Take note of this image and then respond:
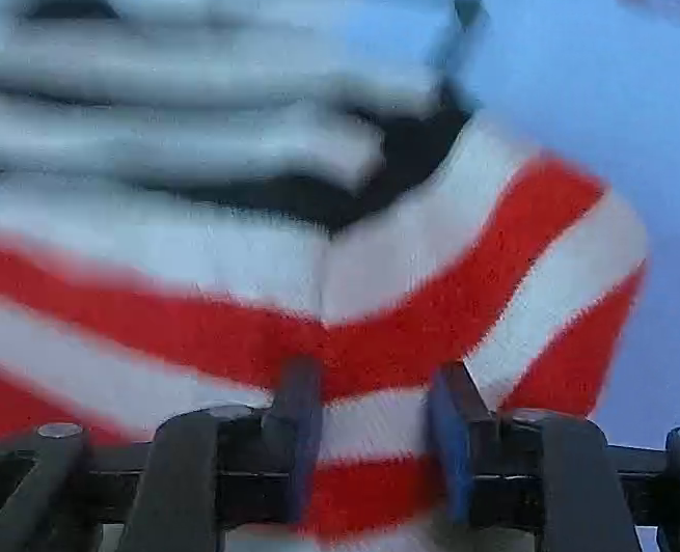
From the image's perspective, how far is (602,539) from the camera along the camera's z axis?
70mm

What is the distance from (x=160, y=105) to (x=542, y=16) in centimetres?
14.3

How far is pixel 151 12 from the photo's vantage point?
0.988ft

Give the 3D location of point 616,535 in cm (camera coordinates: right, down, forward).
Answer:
(2.7, 2.6, 7.1)

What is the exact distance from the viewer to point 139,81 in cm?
26.5

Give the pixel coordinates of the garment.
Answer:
[224,299]

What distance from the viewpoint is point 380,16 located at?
0.281 meters

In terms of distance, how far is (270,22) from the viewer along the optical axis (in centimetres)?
28.5

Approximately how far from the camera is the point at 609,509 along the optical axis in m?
0.076

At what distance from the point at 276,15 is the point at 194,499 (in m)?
0.243

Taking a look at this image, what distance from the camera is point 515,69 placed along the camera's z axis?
0.838 feet

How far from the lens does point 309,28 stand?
280 millimetres

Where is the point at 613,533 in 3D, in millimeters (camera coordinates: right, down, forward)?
(27, 26, 71)
